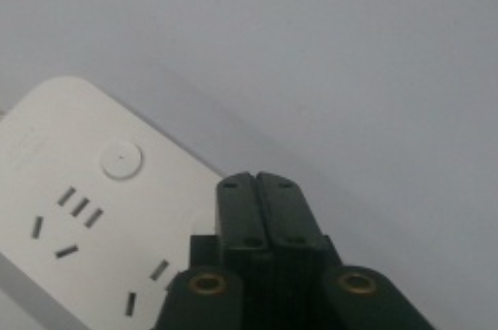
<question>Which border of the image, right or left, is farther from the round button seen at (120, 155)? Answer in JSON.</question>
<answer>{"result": "right"}</answer>
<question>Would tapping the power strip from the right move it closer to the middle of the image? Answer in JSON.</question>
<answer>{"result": "no"}</answer>
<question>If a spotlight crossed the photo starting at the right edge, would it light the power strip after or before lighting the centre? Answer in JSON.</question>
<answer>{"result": "after"}</answer>
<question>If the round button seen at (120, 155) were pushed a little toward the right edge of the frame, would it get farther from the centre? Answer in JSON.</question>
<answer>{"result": "no"}</answer>
